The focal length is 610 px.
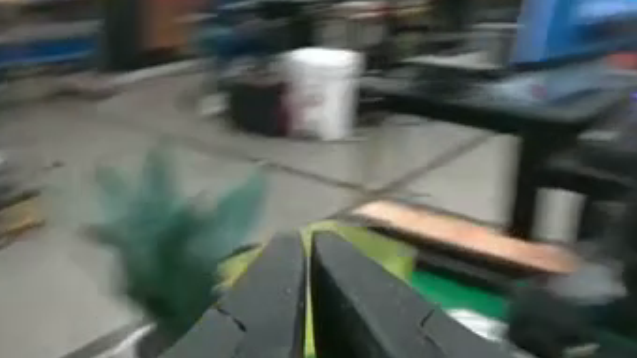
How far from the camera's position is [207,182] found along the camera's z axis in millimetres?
3456

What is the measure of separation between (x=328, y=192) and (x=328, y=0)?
196.5 centimetres

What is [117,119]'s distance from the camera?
181.13 inches

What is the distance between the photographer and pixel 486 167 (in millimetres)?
3910

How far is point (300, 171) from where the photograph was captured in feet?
12.157

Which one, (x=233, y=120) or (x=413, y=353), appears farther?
(x=233, y=120)

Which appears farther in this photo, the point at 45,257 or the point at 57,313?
the point at 45,257

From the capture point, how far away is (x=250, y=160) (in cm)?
385.1

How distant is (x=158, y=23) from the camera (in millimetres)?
5524

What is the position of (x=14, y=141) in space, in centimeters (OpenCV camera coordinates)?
(-208.6, -25.3, 393.8)

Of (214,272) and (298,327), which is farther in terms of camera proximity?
(214,272)

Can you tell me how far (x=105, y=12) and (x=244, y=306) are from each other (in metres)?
5.507

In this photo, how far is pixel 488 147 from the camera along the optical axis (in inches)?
168.72

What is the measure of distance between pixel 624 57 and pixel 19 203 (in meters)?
2.781

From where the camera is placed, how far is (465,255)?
2.803ft

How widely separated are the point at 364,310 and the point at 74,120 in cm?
482.0

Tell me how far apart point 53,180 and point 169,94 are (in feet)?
7.446

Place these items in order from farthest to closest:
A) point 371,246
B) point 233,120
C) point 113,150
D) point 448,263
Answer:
point 233,120 > point 113,150 > point 448,263 > point 371,246

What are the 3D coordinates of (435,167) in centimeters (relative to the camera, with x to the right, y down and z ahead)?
(71.2, -7.4, 387.3)

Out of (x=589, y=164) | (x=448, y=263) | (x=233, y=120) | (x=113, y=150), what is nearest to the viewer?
(x=448, y=263)

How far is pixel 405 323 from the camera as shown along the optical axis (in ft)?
0.237

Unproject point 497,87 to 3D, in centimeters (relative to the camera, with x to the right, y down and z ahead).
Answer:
(35.3, -18.5, 125.1)

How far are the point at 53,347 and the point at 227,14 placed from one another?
3379 millimetres
